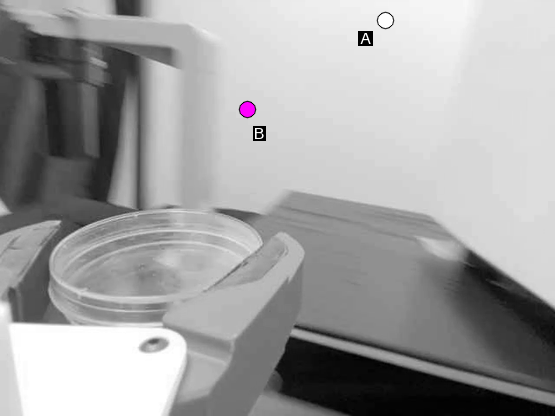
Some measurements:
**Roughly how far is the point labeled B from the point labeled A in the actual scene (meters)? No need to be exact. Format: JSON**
{"result_m": 0.40}

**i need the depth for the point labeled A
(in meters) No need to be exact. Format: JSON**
{"result_m": 0.92}

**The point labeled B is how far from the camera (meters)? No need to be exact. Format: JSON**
{"result_m": 1.04}

